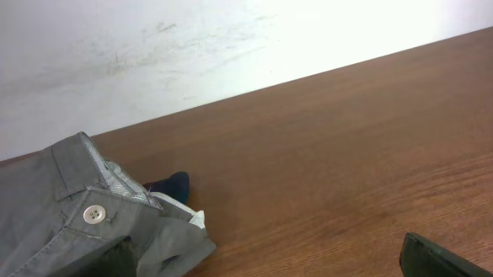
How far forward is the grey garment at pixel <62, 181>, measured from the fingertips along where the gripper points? 18 centimeters.
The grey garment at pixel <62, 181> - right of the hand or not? No.
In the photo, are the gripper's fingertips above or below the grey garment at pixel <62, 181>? Below.
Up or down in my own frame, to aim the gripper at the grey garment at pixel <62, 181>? Down.
